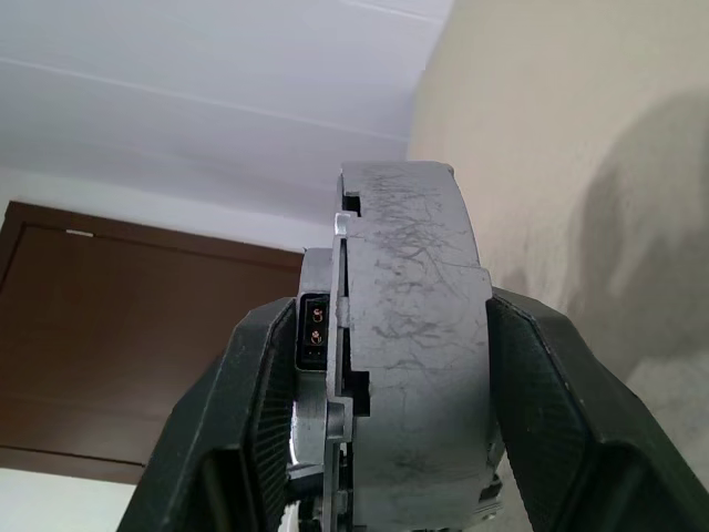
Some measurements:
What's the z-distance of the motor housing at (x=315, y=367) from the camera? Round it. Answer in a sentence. The motor housing at (x=315, y=367) sits 4 in from the camera.
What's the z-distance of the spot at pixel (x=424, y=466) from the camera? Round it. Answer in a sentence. The spot at pixel (x=424, y=466) sits 3 in from the camera.
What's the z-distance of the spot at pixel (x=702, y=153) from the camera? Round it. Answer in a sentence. The spot at pixel (x=702, y=153) sits 5 in from the camera.
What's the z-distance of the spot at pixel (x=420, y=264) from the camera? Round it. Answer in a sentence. The spot at pixel (x=420, y=264) sits 4 in from the camera.
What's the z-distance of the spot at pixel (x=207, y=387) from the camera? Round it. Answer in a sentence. The spot at pixel (x=207, y=387) sits 3 in from the camera.
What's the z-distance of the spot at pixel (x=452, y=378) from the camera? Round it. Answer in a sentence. The spot at pixel (x=452, y=378) sits 3 in from the camera.
